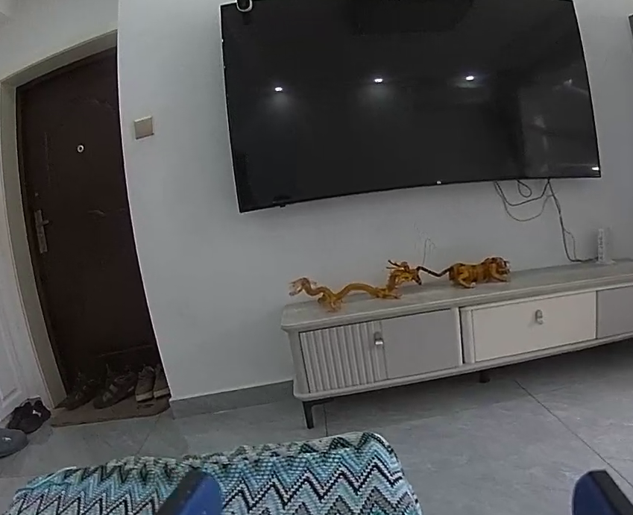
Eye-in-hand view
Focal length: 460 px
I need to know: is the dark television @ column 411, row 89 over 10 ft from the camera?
No
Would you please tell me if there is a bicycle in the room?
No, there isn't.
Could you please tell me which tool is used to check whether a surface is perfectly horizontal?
A spirit level.
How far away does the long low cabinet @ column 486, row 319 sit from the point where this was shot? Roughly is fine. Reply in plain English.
It's about 5 ft away.
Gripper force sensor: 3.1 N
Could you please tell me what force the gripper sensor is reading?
The gripper force sensor is reading 3.1 N.
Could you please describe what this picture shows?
It shows a living room with a large wall-mounted television above a long low cabinet holding two golden-orange animal figures, with a dark door and shoes to the left and a zigzag-patterned cloth in front.
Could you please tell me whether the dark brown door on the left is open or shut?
It is shut.
